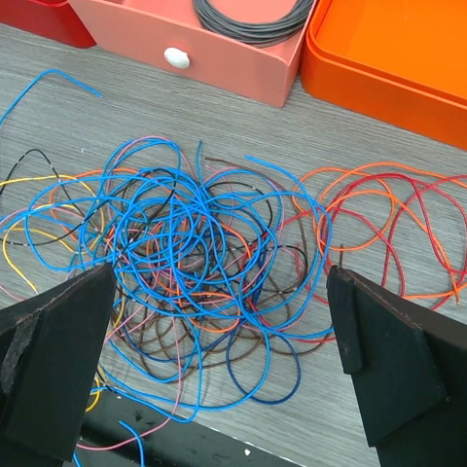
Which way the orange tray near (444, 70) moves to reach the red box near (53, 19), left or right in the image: left.
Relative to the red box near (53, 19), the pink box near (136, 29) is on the right in the image.
